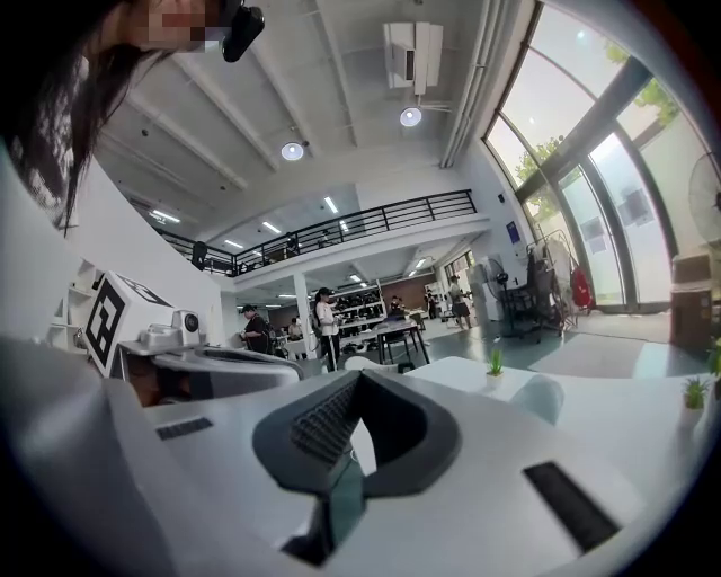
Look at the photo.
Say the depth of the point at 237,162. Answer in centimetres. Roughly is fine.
Approximately 362 centimetres
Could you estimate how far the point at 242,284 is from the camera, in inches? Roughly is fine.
Approximately 180 inches
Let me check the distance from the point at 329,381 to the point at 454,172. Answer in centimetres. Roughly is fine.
Approximately 598 centimetres
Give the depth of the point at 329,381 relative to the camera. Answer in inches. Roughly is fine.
Approximately 3 inches
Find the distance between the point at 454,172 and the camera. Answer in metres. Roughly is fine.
Approximately 4.14 metres
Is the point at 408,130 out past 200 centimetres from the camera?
Yes
